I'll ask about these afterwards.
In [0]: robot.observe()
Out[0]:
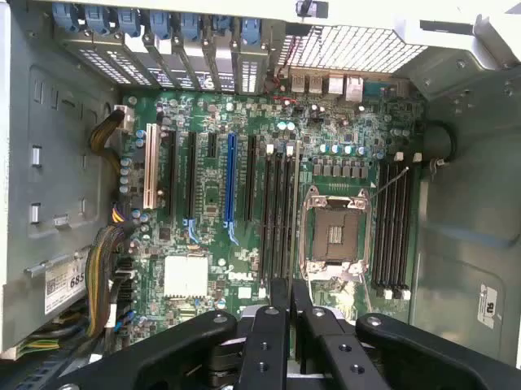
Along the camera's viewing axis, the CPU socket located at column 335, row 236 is 0.347 metres out.
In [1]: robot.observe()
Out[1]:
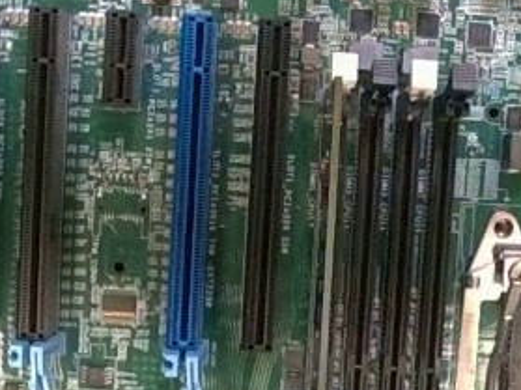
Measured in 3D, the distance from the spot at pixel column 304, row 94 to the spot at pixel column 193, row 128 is 0.033 metres.
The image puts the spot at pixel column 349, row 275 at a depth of 0.205 metres.
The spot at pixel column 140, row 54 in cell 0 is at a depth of 0.240 metres.
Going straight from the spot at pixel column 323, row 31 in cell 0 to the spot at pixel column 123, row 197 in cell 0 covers 0.244 metres.
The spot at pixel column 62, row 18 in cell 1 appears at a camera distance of 0.194 metres.
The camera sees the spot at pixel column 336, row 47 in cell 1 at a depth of 0.205 metres.
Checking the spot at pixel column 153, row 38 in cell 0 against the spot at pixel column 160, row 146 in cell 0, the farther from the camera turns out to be the spot at pixel column 160, row 146 in cell 0.
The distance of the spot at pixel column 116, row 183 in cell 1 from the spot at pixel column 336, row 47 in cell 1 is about 0.072 metres.
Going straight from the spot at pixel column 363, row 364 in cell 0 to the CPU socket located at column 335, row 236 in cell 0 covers 0.276 metres.
